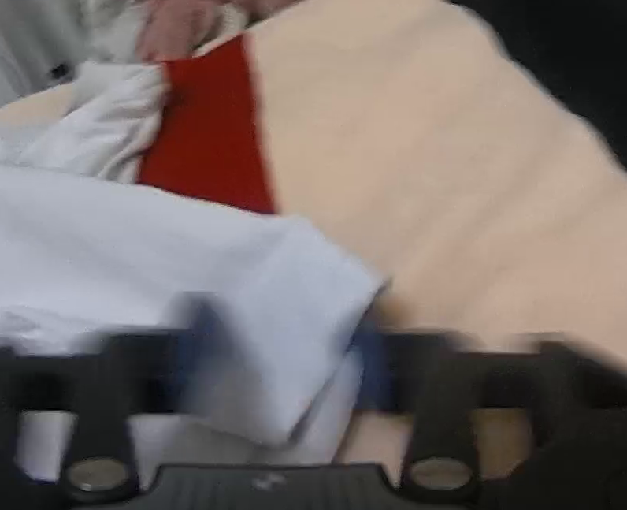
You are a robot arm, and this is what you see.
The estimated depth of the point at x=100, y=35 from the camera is 915 millimetres.
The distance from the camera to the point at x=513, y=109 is 211 millimetres.
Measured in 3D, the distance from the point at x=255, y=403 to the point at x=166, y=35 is 854 millimetres.
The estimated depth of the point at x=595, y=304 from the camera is 144 millimetres.
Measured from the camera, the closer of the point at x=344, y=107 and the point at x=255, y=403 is the point at x=255, y=403.
